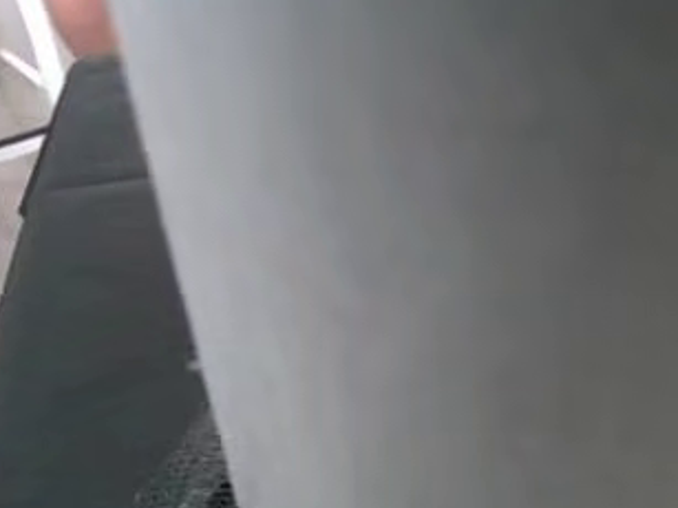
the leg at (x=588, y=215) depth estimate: 4.6 centimeters.
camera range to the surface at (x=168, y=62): 5.2 centimeters.
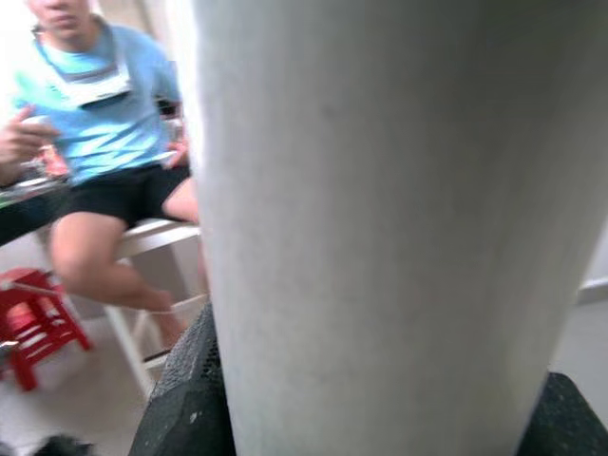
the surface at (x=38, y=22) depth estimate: 86.4 centimeters.
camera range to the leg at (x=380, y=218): 4.7 centimeters.
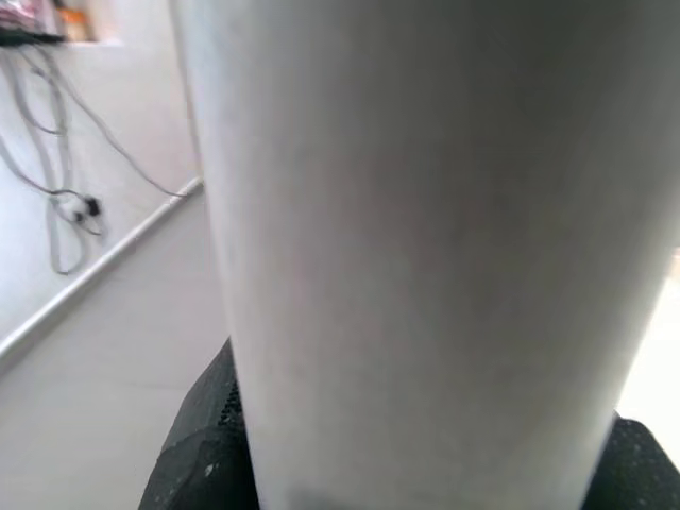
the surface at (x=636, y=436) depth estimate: 6.6 centimeters.
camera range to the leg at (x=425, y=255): 4.8 centimeters.
